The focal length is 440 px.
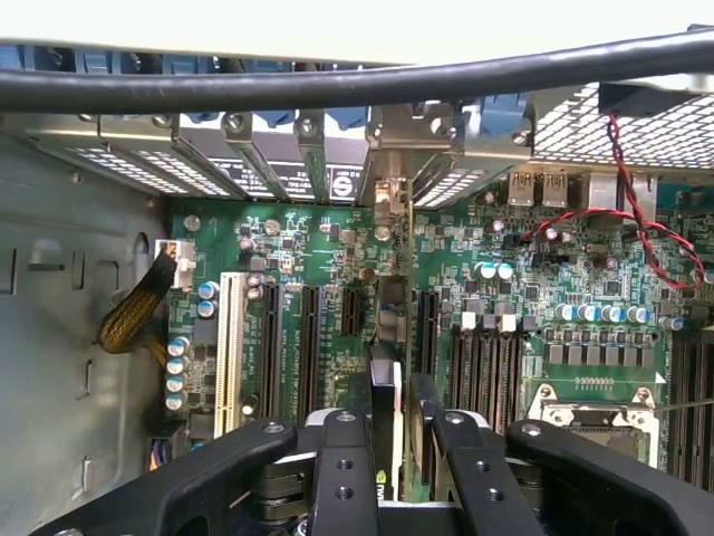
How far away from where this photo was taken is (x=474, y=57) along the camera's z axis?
85 mm

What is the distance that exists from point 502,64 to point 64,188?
0.151 m

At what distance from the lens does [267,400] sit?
23.6 centimetres

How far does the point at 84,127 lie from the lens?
12.3 cm

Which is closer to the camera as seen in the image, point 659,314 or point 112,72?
point 112,72

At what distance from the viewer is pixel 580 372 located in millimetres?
247

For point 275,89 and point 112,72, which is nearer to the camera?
point 275,89

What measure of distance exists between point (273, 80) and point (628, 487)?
10.2 cm

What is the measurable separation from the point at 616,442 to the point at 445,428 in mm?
198

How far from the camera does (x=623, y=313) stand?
0.803 ft

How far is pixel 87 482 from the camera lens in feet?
0.593

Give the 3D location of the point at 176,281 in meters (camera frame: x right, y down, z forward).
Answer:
(-0.089, 0.004, 0.217)

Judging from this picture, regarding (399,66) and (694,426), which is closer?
(399,66)

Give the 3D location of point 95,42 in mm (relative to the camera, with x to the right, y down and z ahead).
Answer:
(-50, -44, 82)

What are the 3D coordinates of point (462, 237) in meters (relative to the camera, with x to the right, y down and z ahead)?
(0.059, -0.020, 0.246)

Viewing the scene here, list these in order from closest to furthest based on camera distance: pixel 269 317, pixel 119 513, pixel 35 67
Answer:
pixel 119 513, pixel 35 67, pixel 269 317

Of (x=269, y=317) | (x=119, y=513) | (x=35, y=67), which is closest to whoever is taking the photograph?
(x=119, y=513)

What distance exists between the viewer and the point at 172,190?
0.214 metres

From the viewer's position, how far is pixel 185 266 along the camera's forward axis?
222mm

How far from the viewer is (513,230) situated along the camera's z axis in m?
0.246

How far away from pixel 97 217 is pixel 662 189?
0.282 metres

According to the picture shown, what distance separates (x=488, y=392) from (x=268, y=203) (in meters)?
0.161

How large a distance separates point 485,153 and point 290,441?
0.096 metres
